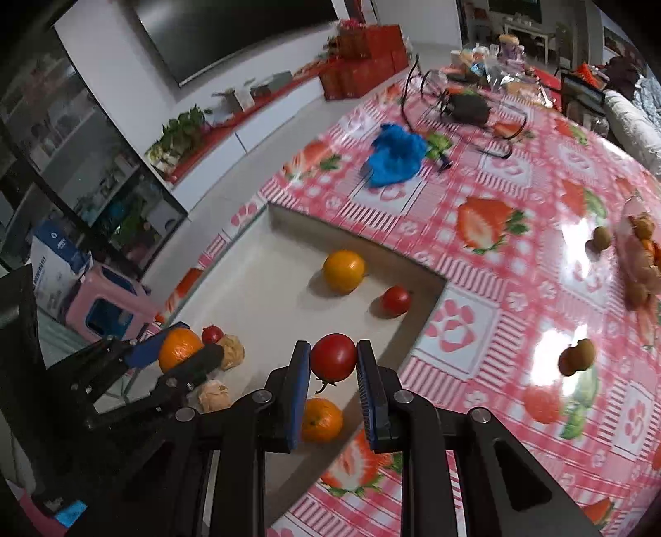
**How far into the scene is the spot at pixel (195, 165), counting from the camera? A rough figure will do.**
1218 mm.

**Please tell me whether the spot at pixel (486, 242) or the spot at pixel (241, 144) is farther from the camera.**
The spot at pixel (241, 144).

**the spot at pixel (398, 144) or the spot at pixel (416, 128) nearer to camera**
The spot at pixel (398, 144).

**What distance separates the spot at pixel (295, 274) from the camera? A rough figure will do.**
252 mm.

